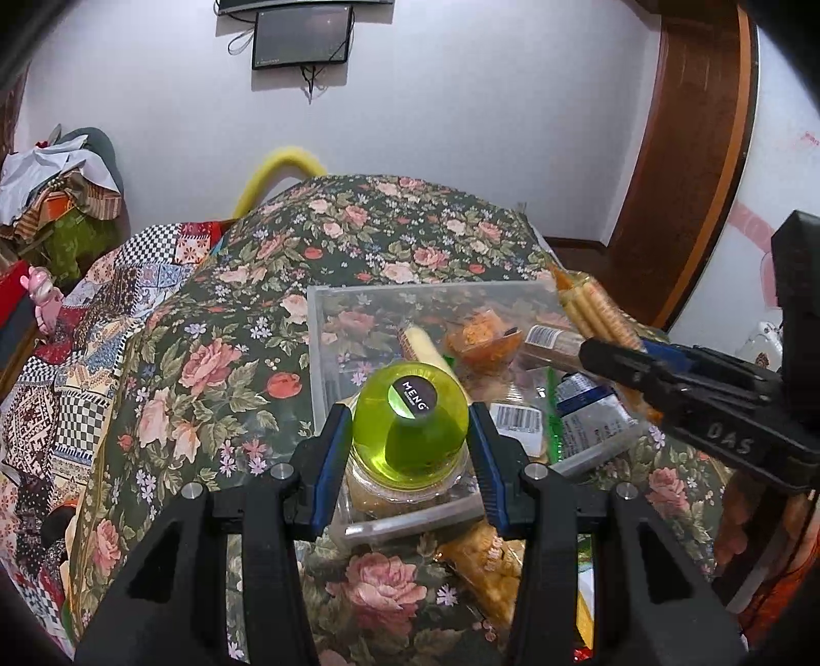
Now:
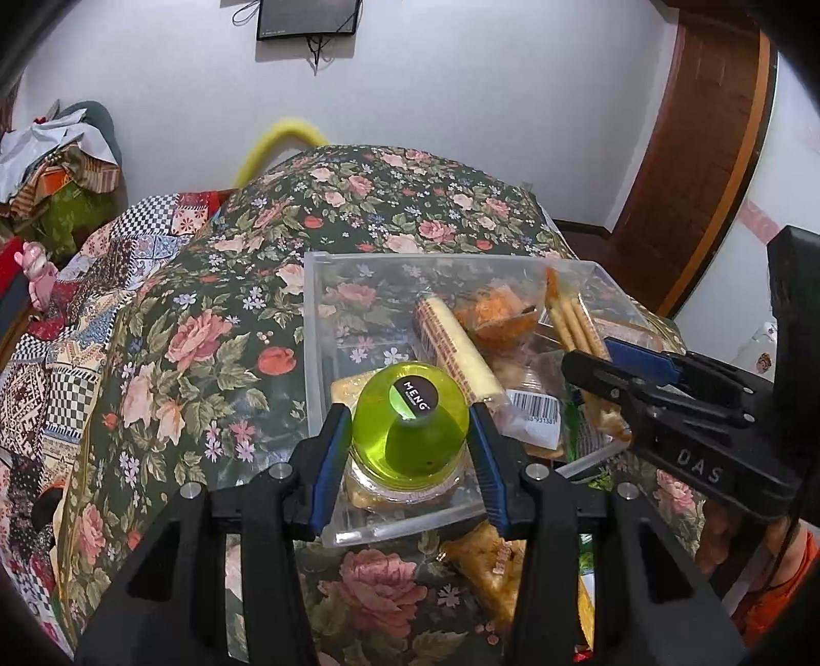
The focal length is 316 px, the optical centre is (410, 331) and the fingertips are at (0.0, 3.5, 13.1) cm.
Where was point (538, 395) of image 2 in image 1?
[521, 407]
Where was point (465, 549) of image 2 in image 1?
[459, 549]
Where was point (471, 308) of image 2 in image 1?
[459, 332]
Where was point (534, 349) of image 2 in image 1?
[521, 366]
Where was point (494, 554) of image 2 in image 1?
[485, 553]
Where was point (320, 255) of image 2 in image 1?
[321, 289]
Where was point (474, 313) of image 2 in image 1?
[461, 336]
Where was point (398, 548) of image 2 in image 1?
[399, 552]
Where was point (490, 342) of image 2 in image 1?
[476, 362]
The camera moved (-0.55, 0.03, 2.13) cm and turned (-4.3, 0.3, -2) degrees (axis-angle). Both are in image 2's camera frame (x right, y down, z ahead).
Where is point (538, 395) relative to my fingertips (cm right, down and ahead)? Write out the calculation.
Match in image 1: (521, 407)
Lens distortion: too large to triangulate
Estimated depth ≈ 16.8 cm
Right of the camera ≈ 7.3 cm
Down from the camera ≈ 3.7 cm
Offset = (right, down, depth) - fingertips = (7.3, 3.7, 16.8) - (0.0, 3.5, 13.1) = (7.3, 0.2, 3.7) cm
If I closed now, would that point be between the fingertips? no
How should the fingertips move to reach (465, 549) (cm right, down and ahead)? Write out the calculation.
Match in image 1: (459, 549)
Lens distortion: large, but it has little effect on this depth
Corrected for the turn = (459, 549) rotated by (4.3, -0.3, 2) degrees = (448, 517)
Parallax in y = 517 - 549 = -32 px
Pixels from centre = 517 - 331 = 186 px
Depth = (focal length * move down - pixels from centre * move ahead) / parallax = (316 * 0.03 - 186 * 2.13) / (-32) = (9.48 - 396.18) / (-32) = -386.7 / (-32) = 12.1 cm
Right of the camera ≈ 2.6 cm
Down from the camera ≈ 10.3 cm
Offset = (right, down, depth) - fingertips = (2.6, 10.3, 12.1) - (0.0, 3.5, 13.1) = (2.6, 6.8, -1.0) cm
If I closed now, would that point be between the fingertips? no
